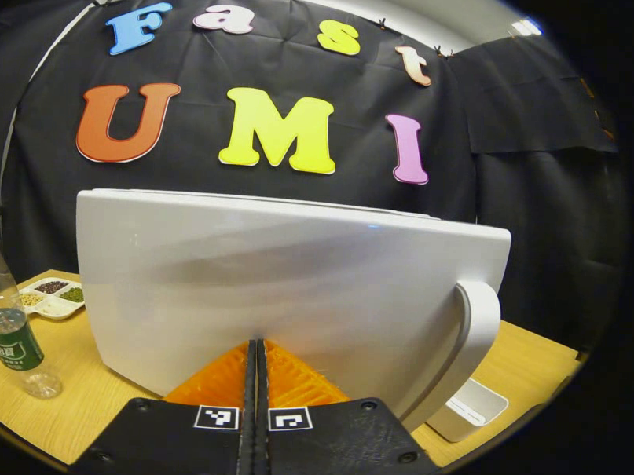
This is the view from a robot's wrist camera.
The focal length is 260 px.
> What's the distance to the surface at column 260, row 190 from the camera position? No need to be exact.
Approximately 25 in.
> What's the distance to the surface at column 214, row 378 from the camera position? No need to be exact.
Approximately 4 in.
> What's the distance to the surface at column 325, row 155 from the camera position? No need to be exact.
Approximately 28 in.
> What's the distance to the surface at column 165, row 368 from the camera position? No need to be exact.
Approximately 6 in.
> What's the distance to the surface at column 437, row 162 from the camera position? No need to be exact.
Approximately 34 in.
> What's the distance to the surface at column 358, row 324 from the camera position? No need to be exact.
Approximately 6 in.
